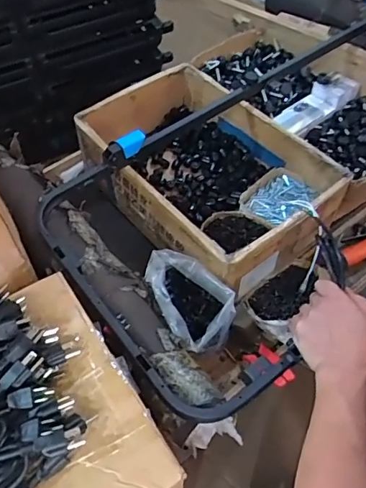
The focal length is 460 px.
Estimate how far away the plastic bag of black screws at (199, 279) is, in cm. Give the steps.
Endpoints: (145, 268), (227, 336)
Physical span ≈ 19.3 cm
Apparent span = √((227 − 145)² + (336 − 268)²) = 107 px
Distance = focal length × physical span / apparent span = 460 × 19.3 / 107 = 83.0 cm
